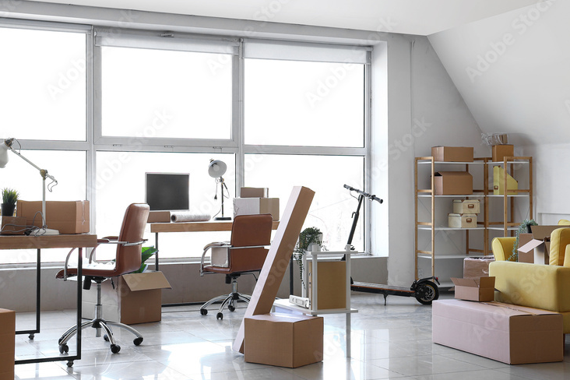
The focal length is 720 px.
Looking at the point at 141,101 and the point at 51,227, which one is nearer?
the point at 51,227

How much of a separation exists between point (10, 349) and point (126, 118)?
382 cm

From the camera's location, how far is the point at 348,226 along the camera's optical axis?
8366 millimetres

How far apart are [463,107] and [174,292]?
13.4 ft

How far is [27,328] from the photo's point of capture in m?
5.76

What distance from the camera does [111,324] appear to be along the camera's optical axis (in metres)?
5.22

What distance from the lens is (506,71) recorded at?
7644 mm

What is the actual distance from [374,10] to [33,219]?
13.2 feet

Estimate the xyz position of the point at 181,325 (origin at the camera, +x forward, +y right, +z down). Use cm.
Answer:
(605, -87, 114)

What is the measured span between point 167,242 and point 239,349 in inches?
114

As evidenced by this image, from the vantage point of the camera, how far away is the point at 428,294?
7345mm

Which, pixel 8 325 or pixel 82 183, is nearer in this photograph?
pixel 8 325

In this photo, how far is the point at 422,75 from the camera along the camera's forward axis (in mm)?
8387

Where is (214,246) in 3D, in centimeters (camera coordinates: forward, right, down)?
(644, -63, 51)

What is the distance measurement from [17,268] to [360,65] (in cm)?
443

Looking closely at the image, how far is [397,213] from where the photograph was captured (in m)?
8.21

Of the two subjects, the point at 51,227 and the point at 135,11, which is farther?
the point at 135,11

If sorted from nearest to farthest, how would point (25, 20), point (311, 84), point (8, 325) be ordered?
point (8, 325), point (25, 20), point (311, 84)

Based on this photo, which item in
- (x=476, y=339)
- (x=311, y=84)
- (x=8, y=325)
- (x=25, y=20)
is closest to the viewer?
(x=8, y=325)

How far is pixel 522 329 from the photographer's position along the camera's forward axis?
4.50m

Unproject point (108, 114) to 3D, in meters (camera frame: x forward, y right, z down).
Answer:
(7.31, -1.79, -0.77)

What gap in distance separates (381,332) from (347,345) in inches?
40.5

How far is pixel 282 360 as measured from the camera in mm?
4476
